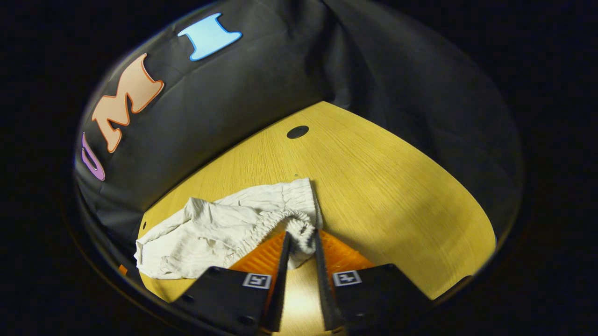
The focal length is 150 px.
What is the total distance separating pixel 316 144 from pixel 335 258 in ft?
0.76

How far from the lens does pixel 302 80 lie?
376 mm

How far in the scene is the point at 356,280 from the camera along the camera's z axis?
5.2 cm

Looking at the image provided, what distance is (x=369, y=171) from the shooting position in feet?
0.60

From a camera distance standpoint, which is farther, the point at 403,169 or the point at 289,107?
the point at 289,107

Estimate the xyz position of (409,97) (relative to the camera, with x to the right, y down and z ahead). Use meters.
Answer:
(0.371, -0.287, 0.343)

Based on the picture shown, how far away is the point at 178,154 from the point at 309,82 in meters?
0.50

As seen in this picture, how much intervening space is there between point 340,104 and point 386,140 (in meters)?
0.34

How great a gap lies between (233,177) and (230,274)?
28.4 cm

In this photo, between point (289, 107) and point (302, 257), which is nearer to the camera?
point (302, 257)

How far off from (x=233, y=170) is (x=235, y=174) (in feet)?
0.09

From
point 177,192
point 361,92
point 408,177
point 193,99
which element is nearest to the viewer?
point 408,177

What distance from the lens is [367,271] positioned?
2.24 inches

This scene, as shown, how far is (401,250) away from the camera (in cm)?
10.0

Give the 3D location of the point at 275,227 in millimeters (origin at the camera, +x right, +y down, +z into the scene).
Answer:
(-23, 60, 135)

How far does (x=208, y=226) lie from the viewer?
187mm

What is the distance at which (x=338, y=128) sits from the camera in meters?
0.29

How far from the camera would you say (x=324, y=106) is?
1.333ft

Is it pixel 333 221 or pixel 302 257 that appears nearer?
pixel 302 257

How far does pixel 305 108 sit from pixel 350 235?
1.422ft

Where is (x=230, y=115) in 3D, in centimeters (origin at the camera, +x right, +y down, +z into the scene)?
(-19.8, -18.6, 37.1)

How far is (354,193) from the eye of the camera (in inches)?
6.69

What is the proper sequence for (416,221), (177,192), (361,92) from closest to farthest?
(416,221) < (177,192) < (361,92)
